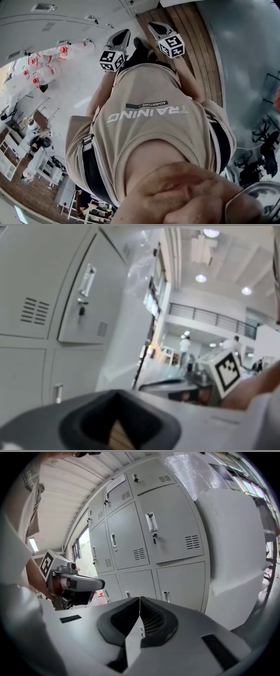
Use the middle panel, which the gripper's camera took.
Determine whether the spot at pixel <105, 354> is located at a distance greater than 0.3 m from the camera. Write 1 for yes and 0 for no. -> 1
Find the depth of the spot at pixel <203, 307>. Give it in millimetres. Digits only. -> 5618
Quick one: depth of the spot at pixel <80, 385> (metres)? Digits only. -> 0.387
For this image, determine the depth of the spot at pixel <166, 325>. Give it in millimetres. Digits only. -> 6370
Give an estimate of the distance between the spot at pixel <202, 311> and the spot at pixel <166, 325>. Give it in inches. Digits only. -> 89.3
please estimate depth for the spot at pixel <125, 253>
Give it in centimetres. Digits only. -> 43.6
